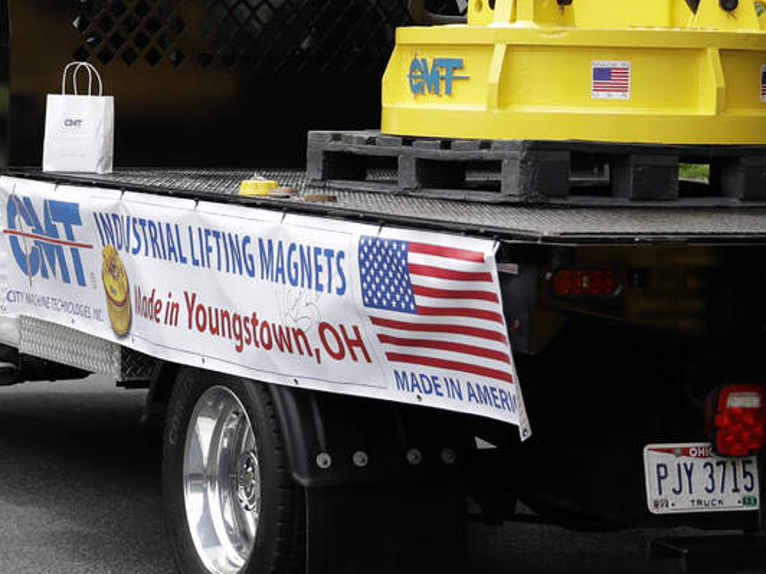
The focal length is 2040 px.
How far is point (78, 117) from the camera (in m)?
7.016
